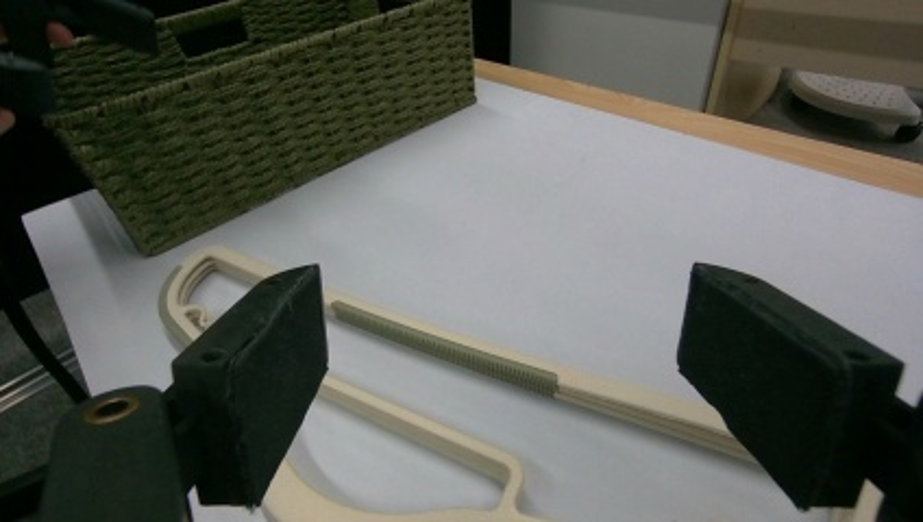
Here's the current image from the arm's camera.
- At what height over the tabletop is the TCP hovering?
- Roughly 14.2 cm
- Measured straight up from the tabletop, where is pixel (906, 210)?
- Roughly 0.0 cm
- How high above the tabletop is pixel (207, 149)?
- Roughly 6.5 cm
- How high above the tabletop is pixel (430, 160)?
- Roughly 0.0 cm
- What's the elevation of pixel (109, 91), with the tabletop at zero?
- Roughly 6.7 cm
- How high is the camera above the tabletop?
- Roughly 22.1 cm
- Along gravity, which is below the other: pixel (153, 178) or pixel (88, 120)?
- Pixel (153, 178)
